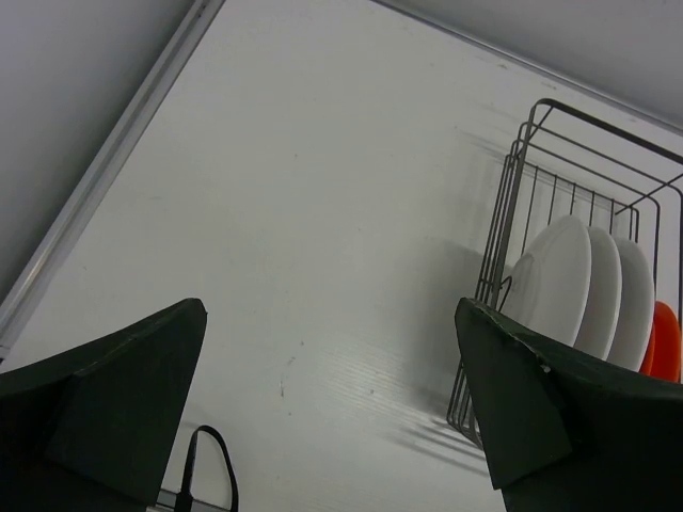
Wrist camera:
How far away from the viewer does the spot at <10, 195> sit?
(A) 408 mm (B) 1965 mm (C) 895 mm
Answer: (A)
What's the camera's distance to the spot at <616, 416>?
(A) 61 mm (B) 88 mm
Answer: (A)
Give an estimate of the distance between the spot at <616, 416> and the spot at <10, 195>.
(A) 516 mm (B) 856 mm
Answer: (A)
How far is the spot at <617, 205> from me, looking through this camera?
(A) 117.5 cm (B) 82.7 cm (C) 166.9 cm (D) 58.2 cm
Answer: (D)
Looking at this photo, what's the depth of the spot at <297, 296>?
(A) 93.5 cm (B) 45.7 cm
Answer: (B)
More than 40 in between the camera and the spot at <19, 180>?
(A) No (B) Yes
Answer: (A)
